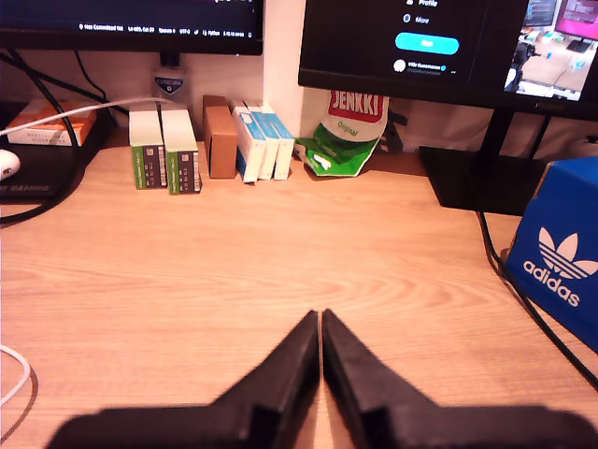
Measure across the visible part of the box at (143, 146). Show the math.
Real size ~ 3.1 cm
Endpoints: (131, 149), (162, 144)
Apparent size = sqrt((162 - 131)**2 + (149 - 144)**2) = 31 px
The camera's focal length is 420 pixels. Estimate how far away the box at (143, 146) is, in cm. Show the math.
Distance from the camera = focal length * real size / apparent size = 420 * 3.1 / 31 = 42.0 cm
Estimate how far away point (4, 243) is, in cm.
35.2
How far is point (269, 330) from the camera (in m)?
0.302
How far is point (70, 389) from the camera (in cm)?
24.6
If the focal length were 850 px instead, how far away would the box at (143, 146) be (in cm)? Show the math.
Distance from the camera = focal length * real size / apparent size = 850 * 3.1 / 31 = 85.0 cm
